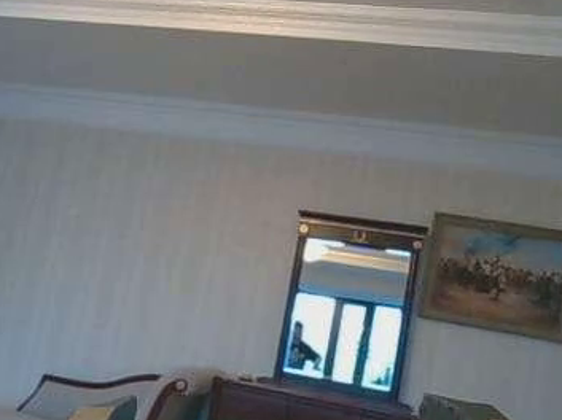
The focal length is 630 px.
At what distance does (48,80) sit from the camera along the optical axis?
401.0 centimetres

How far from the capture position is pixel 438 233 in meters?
3.593

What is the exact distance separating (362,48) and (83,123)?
2016 millimetres

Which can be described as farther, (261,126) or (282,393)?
(261,126)

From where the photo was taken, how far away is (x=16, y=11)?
321.3 cm

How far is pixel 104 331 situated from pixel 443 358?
199.3 cm

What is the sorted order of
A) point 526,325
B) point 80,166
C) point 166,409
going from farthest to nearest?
point 80,166
point 526,325
point 166,409

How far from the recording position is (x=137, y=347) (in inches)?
144.91

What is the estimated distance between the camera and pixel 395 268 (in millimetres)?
3553

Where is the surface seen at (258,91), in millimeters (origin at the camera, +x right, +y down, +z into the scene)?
(-131, -673, 3659)

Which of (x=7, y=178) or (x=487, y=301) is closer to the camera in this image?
(x=487, y=301)

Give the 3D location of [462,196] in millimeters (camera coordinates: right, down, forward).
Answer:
(1024, -71, 3627)

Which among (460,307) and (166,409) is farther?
(460,307)

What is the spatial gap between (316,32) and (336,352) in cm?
170.0

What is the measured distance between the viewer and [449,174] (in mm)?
3669

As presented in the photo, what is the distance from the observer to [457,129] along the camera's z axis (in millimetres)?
3669

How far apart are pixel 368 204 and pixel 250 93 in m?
0.940

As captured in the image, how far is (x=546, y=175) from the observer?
358.9 centimetres

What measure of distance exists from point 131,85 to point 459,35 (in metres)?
1.981

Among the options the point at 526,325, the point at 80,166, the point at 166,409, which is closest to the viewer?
the point at 166,409

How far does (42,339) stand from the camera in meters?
3.778

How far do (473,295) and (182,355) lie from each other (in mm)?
1693

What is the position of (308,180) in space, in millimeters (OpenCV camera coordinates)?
(158, -170, 3784)
